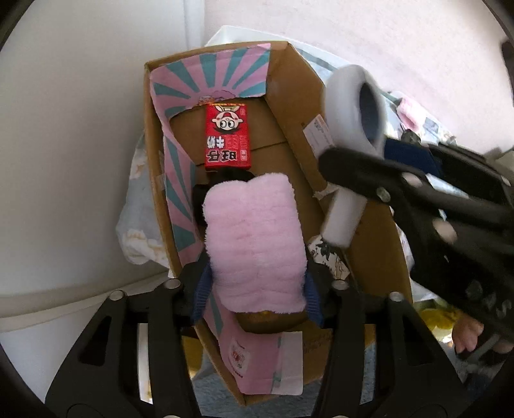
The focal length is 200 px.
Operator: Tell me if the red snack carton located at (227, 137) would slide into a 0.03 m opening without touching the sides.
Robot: no
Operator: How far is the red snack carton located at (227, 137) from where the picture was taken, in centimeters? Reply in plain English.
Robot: The range from the camera to the red snack carton located at (227, 137) is 23.7 cm.
